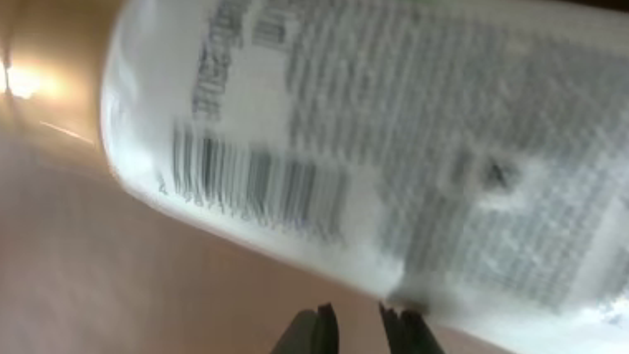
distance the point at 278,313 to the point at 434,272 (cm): 8.7
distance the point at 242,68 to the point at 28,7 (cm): 4.6
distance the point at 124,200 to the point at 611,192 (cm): 13.1
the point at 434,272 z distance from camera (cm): 8.2
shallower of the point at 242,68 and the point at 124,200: point at 242,68
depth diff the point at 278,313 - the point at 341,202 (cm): 7.6
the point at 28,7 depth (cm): 10.0
